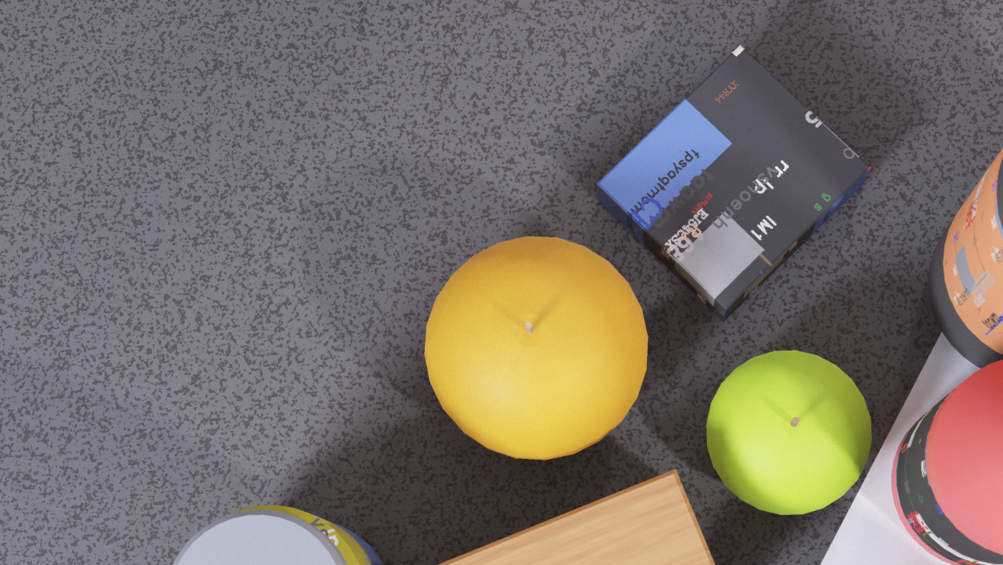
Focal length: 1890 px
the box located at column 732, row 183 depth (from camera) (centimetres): 73.0
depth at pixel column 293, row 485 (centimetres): 75.0
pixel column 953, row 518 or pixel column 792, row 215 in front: pixel column 953, row 518
